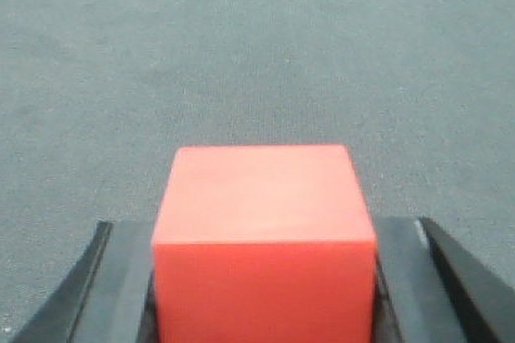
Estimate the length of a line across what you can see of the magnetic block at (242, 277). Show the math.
Real size ~ 3.6 cm
Edge pixels: (155, 278), (376, 276)
Size in pixels = sqrt((376 - 155)**2 + (278 - 276)**2) = 221 px
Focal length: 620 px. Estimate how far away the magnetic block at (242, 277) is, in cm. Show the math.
Distance from the camera = focal length * real size / size in pixels = 620 * 3.6 / 221 = 10.1 cm
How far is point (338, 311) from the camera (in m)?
0.104
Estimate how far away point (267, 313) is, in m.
0.108
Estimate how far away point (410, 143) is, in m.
0.505
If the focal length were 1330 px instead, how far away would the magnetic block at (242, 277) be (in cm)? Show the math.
Distance from the camera = focal length * real size / size in pixels = 1330 * 3.6 / 221 = 21.7 cm
